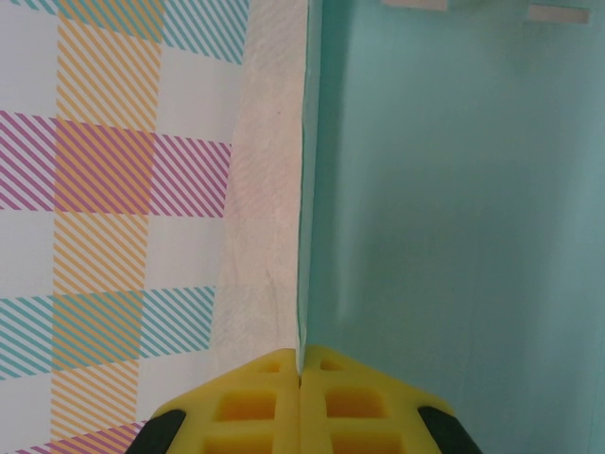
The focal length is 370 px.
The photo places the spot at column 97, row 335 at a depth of 16.0in.
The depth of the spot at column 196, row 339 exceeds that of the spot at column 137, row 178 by 3.2in.
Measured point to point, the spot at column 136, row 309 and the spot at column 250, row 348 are 5.9in apart.
